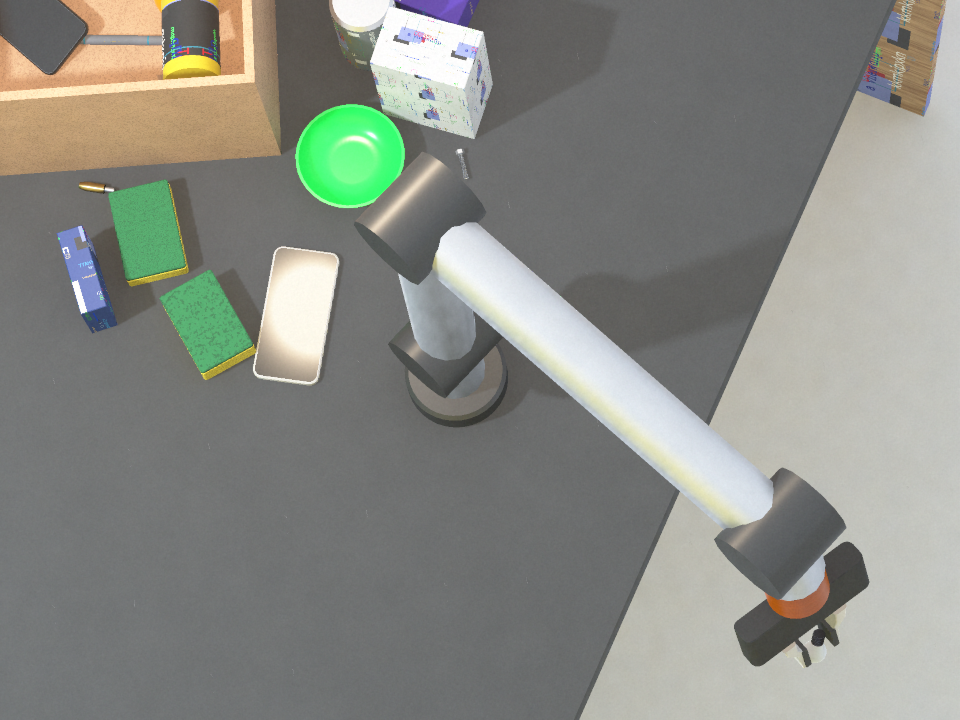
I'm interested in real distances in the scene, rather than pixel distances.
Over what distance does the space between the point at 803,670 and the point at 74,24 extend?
1.242 m

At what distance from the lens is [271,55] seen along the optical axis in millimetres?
3691

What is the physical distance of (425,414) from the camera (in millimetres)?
3619

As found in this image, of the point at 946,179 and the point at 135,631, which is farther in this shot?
the point at 946,179

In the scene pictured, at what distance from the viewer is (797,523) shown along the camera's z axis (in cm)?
309.3

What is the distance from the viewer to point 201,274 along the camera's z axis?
365.8 centimetres

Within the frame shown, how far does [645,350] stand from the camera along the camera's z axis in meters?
3.639

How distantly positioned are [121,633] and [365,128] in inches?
22.84

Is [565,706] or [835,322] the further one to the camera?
[835,322]

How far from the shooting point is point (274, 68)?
371.3 centimetres

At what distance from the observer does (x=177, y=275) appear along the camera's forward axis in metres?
3.691

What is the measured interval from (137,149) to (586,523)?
0.601 meters

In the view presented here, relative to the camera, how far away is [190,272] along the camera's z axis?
145.41 inches

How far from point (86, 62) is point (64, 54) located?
0.026 metres

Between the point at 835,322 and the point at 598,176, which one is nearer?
the point at 598,176

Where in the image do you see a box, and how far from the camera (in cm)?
(87, 279), 362.5 cm

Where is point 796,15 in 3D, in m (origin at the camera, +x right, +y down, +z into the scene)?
(0.329, -0.358, 3.726)

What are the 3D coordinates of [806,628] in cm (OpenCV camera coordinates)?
(29.6, 24.3, 324.9)
